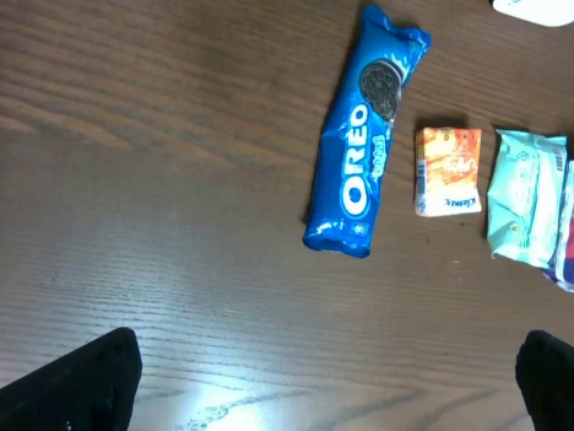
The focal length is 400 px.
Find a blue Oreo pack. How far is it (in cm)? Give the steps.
Location: (390, 49)
Edge pixels: (329, 249), (394, 25)
Apparent size = √((394 - 329)² + (249 - 25)²) = 233 px
Actual size ≈ 18.6 cm
Distance from the camera = focal length × actual size / apparent size = 400 × 18.6 / 233 = 31.9 cm
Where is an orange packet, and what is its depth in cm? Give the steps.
Location: (448, 146)
Edge pixels: (448, 128), (448, 214)
Apparent size = 214 - 128 = 86 px
Actual size ≈ 7.2 cm
Distance from the camera = focal length × actual size / apparent size = 400 × 7.2 / 86 = 33.5 cm
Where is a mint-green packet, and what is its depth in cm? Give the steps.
Location: (524, 193)
Edge pixels: (517, 259), (531, 134)
Apparent size = √((531 - 517)² + (259 - 134)²) = 126 px
Actual size ≈ 11.6 cm
Distance from the camera = focal length × actual size / apparent size = 400 × 11.6 / 126 = 36.8 cm
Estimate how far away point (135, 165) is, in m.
0.292
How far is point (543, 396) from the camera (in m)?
0.085
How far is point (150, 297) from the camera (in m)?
0.303
